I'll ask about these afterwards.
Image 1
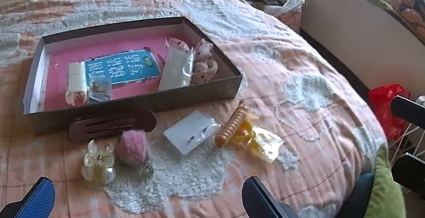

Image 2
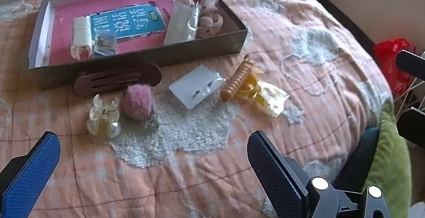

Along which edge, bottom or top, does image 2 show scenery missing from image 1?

Bottom

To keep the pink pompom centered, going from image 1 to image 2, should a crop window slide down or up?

Up

